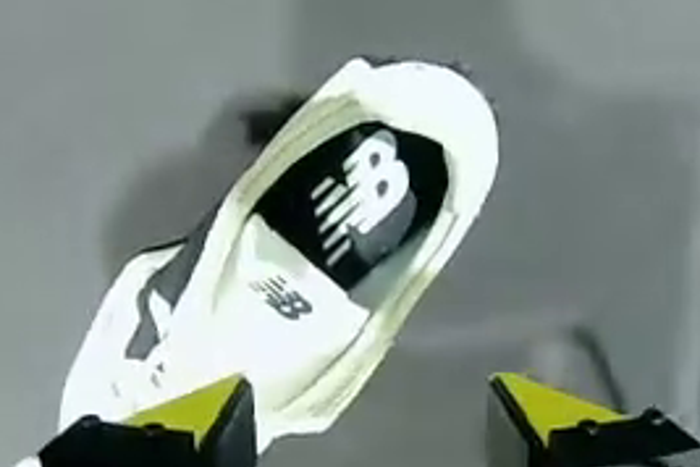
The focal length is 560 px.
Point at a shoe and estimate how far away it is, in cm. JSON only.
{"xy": [284, 268], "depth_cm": 19.6}
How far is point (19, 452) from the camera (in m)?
0.284
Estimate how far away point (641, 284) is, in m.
0.307
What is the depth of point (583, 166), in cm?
29.6
